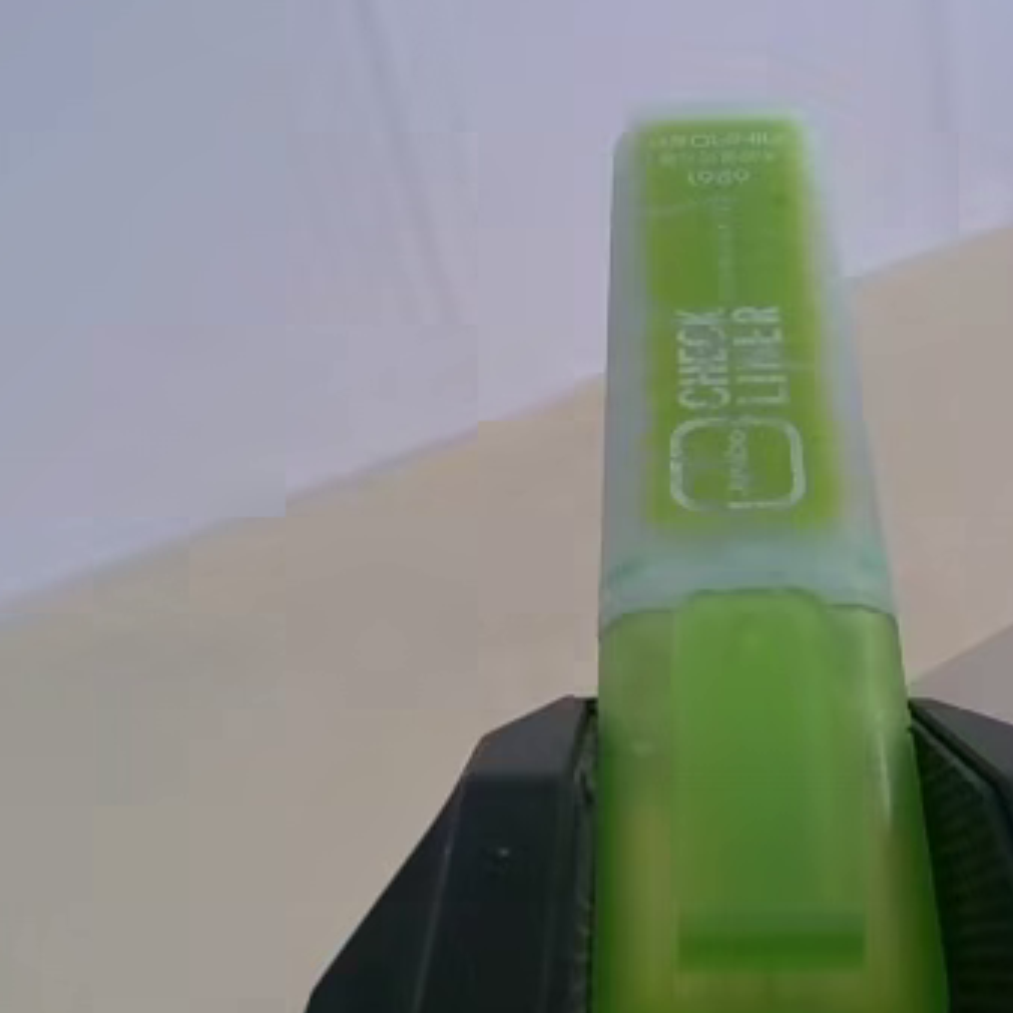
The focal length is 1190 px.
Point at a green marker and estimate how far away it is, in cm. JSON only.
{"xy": [768, 918], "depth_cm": 8.0}
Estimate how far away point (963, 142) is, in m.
0.771
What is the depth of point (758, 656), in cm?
9.2
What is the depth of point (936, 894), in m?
0.083
